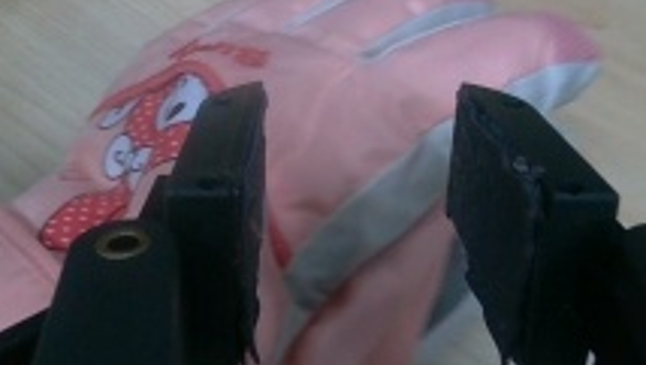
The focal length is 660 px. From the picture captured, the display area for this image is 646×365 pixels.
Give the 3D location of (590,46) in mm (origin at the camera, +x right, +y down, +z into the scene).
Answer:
(62, -32, 151)

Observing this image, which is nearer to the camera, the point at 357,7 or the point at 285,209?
the point at 285,209

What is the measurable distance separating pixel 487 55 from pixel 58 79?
0.532ft

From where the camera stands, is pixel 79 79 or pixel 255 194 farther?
pixel 79 79

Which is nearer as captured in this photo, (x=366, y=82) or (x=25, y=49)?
(x=366, y=82)

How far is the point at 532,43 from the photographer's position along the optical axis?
0.137 meters

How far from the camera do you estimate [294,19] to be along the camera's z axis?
15.7 centimetres

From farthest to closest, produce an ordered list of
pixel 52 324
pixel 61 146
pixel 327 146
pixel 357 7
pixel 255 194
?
pixel 61 146, pixel 357 7, pixel 327 146, pixel 255 194, pixel 52 324

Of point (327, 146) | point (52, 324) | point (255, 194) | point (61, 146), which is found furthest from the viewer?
point (61, 146)

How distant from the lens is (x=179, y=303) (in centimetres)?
6.4

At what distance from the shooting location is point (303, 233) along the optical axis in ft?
0.334

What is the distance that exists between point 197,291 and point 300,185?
0.031 meters

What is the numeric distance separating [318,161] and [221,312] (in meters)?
0.035

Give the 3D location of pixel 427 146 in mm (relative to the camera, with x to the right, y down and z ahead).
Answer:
(17, -6, 112)

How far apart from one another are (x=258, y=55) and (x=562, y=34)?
0.224 feet

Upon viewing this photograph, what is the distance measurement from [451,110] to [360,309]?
0.038 m

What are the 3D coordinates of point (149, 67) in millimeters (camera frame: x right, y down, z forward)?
(-40, -26, 148)

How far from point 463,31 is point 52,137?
5.85 inches

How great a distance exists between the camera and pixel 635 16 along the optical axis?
26.7 cm

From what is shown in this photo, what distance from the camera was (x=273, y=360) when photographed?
4.16 inches

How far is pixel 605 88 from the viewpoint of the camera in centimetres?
25.0

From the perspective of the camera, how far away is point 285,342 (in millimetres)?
106

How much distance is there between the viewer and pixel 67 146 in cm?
21.9
